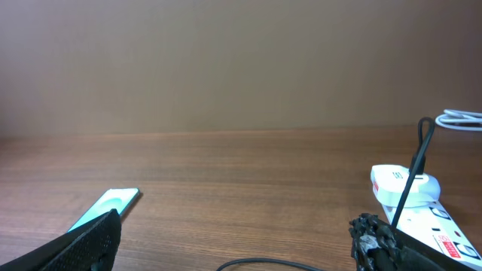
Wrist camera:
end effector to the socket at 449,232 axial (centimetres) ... 12.9
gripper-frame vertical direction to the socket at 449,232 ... down
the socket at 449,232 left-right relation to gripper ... right
